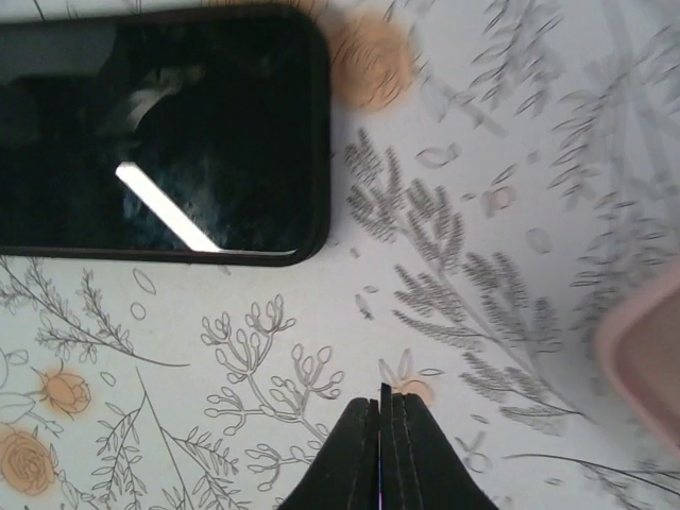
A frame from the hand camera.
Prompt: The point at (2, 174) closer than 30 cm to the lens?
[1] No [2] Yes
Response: 2

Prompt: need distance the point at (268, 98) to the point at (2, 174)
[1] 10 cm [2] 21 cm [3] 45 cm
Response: 1

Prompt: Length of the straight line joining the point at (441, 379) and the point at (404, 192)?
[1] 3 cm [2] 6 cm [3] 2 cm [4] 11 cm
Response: 2

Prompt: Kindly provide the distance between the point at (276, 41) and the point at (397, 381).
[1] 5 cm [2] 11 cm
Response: 2

